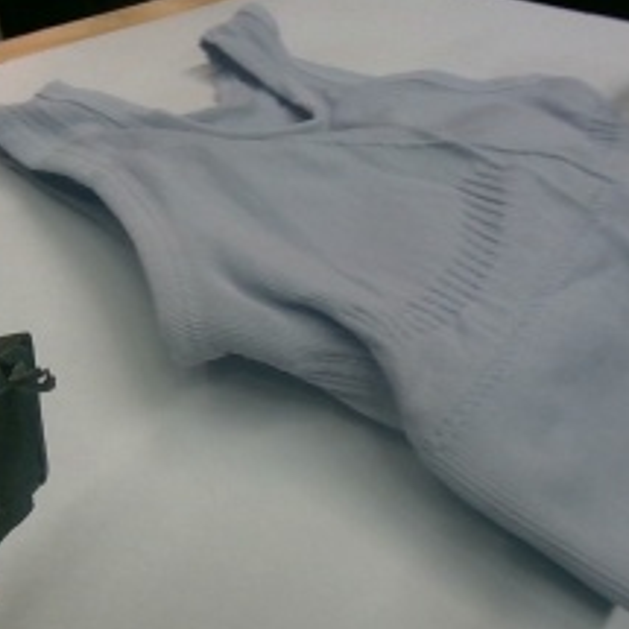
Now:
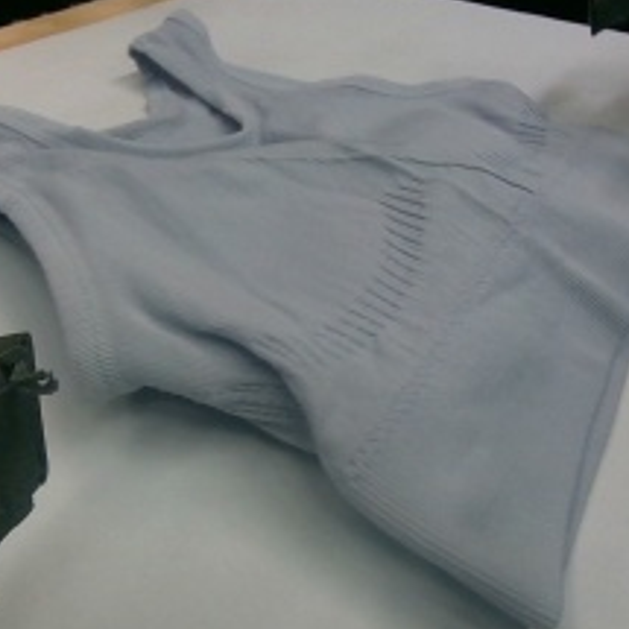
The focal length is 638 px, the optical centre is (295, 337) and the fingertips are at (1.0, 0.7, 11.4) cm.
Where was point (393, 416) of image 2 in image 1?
[478, 391]
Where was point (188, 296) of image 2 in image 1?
[274, 268]
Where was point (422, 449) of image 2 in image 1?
[508, 423]
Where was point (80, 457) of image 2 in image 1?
[160, 421]
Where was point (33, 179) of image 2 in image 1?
[118, 156]
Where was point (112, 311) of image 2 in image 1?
[200, 279]
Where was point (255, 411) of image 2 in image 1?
[338, 381]
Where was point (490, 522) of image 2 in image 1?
[576, 499]
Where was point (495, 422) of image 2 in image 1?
[578, 403]
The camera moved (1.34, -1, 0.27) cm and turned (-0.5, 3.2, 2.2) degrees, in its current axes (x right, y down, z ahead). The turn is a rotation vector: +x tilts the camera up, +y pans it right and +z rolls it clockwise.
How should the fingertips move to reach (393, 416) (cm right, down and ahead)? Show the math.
In image 1: (478, 391)
Lens distortion: small
Corrected for the turn = (478, 391) rotated by (0.5, -3.2, -2.2) degrees = (442, 378)
Parallax in x = 442 - 393 = 49 px
Pixels from centre = 442 - 295 = 147 px
Depth = (focal length * move right - pixels from centre * move ahead) / parallax = (638 * 1.34 - 147 * 0.27) / 49 = (854.92 - 39.69) / 49 = 815.23 / 49 = 16.6 cm
Right of the camera = (x - centre x) * depth / focal length = (393 - 295) * 16.6 / 638 = 2.5 cm
Down from the camera = (y - centre y) * depth / focal length = (416 - 337) * 16.6 / 638 = 2.1 cm
From the fingertips = (right, down, depth) - fingertips = (2.5, 2.1, 16.6) - (1.0, 0.7, 11.4) = (1.5, 1.4, 5.2) cm
Would the fingertips close on that exact spot? no
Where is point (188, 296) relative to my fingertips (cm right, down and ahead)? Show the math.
In image 1: (274, 268)
Lens distortion: small
Corrected for the turn = (274, 268) rotated by (0.5, -3.2, -2.2) degrees = (235, 264)
Parallax in x = 235 - 188 = 47 px
Pixels from centre = 235 - 295 = -60 px
Depth = (focal length * move right - pixels from centre * move ahead) / parallax = (638 * 1.34 - (-60) * 0.27) / 47 = (854.92 - (-16.2)) / 47 = 871.12 / 47 = 18.5 cm
Right of the camera = (x - centre x) * depth / focal length = (188 - 295) * 18.5 / 638 = -3.1 cm
Down from the camera = (y - centre y) * depth / focal length = (296 - 337) * 18.5 / 638 = -1.2 cm
From the fingertips = (right, down, depth) - fingertips = (-3.1, -1.2, 18.5) - (1.0, 0.7, 11.4) = (-4.1, -1.9, 7.1) cm
Would the fingertips close on that exact spot? no
